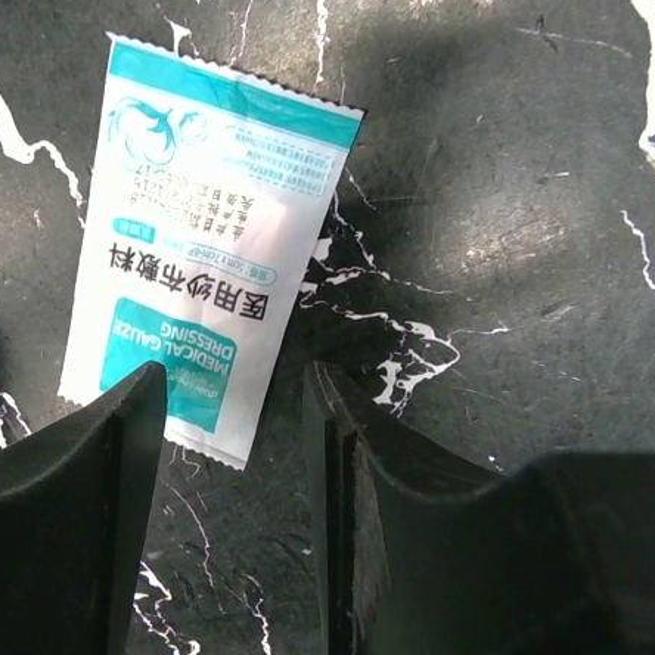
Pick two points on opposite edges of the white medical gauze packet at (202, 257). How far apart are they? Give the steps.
Real span ≈ 5.7 cm
Edge pixels: (86, 220), (297, 289)
Apparent span = √((297 - 86)² + (289 - 220)²) = 222 px
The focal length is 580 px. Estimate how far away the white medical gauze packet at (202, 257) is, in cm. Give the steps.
Depth = focal length · real span / apparent span = 580 · 5.7 / 222 = 14.9 cm
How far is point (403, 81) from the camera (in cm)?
12.5
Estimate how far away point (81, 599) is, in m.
0.080
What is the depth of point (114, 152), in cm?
14.2
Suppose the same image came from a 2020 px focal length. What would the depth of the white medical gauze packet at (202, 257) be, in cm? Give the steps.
Depth = focal length · real span / apparent span = 2020 · 5.7 / 222 = 51.9 cm
